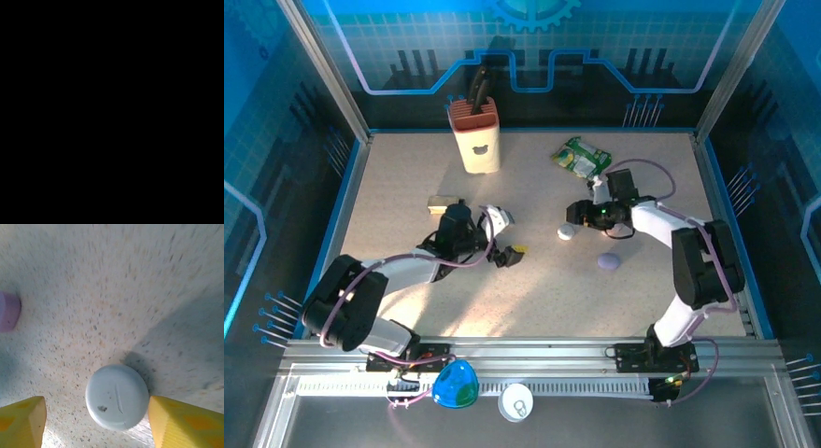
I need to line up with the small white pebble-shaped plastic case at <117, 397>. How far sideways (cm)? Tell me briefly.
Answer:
1.5 centimetres right.
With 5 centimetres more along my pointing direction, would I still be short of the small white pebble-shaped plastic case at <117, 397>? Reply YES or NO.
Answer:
NO
